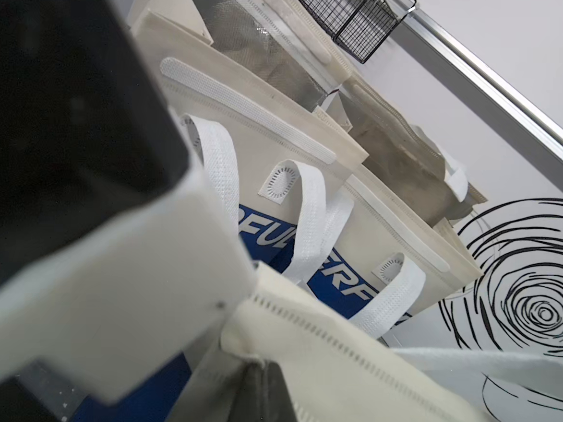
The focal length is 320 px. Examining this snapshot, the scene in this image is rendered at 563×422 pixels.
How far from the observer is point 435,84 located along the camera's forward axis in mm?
609

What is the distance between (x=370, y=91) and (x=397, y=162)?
83mm

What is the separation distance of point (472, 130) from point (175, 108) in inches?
22.76

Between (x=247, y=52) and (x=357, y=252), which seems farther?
(x=357, y=252)

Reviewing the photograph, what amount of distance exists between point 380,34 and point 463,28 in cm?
13.8

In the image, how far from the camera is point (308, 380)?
0.10 meters

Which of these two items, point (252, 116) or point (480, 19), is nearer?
point (252, 116)

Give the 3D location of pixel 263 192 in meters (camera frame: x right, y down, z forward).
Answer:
(-0.015, -0.014, 0.252)

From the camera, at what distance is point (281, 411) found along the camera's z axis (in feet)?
0.25

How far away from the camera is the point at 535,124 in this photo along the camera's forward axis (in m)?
0.51

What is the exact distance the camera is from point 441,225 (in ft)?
1.10

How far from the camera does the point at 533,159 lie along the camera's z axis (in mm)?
552

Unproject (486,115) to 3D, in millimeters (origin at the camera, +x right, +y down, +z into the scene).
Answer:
(353, -155, 575)

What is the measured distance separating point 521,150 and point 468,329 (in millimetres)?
309

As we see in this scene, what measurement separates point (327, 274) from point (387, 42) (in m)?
0.50

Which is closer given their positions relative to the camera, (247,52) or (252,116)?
(252,116)

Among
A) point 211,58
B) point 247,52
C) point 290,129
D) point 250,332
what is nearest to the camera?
point 250,332

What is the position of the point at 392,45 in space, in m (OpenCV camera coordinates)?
(0.217, -0.306, 0.637)

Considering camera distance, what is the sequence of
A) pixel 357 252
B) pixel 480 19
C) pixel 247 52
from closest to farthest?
pixel 247 52
pixel 357 252
pixel 480 19

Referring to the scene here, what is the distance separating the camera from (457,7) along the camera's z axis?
57.5cm

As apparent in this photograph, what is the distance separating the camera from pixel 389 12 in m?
0.59

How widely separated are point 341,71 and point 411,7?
0.39 m

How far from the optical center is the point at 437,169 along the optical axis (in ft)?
1.03
